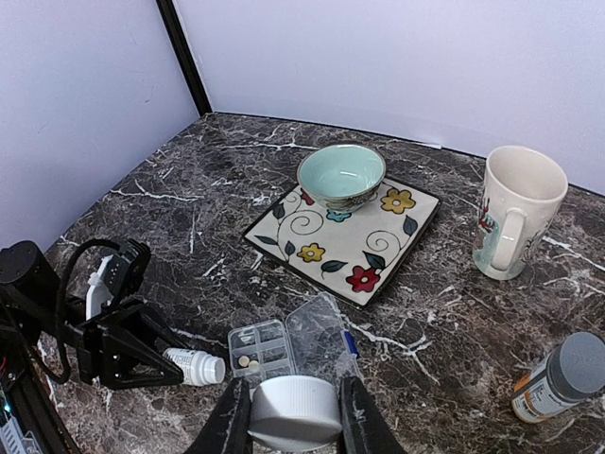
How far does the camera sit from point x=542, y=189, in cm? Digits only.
28.3

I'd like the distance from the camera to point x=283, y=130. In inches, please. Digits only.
26.8

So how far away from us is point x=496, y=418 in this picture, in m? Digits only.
0.234

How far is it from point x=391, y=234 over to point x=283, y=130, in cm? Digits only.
37.9

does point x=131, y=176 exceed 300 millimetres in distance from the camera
Yes.

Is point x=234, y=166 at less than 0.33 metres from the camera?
No.

